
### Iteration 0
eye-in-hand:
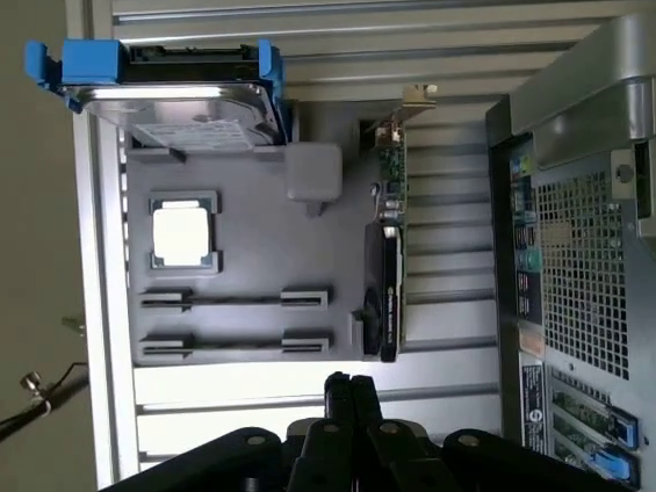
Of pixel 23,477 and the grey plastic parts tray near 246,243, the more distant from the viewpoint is pixel 23,477.
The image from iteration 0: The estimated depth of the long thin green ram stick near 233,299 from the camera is 360 mm.
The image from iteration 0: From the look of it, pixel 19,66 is 1222 mm from the camera.

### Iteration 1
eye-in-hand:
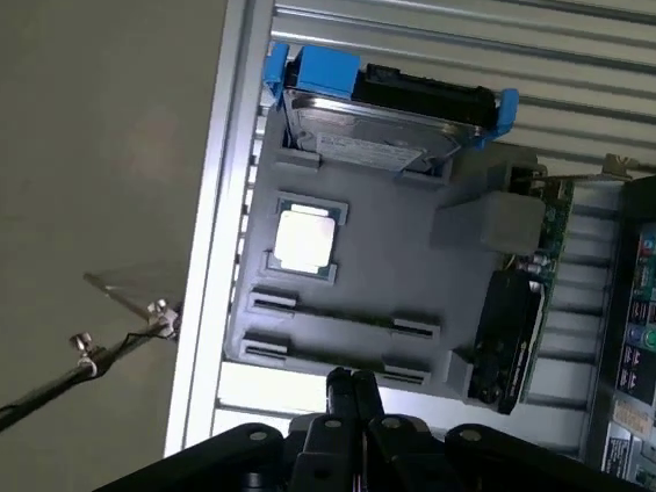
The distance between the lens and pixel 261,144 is 359 mm.
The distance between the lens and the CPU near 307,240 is 346 mm.
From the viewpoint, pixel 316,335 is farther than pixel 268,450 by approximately 262 mm.

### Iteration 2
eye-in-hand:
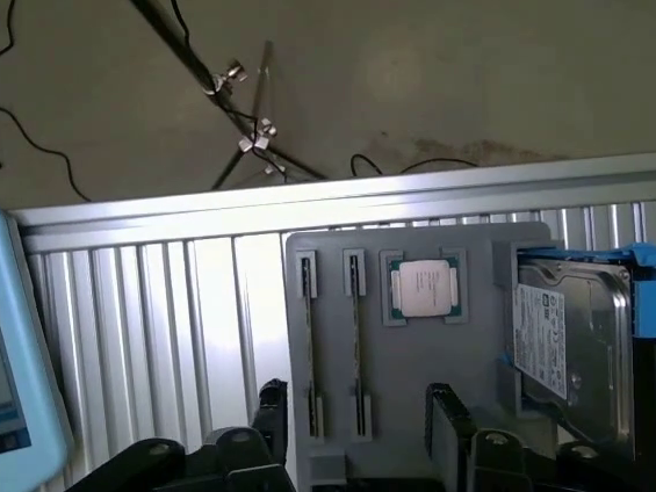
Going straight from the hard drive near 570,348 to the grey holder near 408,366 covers 131 mm.
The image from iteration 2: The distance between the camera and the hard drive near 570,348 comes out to 256 mm.
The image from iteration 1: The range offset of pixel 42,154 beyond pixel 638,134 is 836 mm.

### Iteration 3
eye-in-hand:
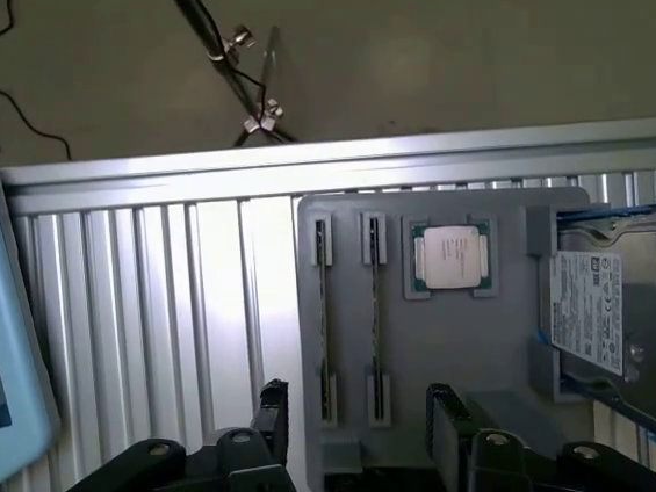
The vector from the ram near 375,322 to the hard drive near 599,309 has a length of 134 mm.
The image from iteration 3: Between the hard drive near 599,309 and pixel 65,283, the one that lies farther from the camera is pixel 65,283.
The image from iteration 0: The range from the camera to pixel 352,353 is 364 mm.
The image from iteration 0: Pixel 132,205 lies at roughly 360 mm from the camera.
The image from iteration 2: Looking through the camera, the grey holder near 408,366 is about 358 mm away.
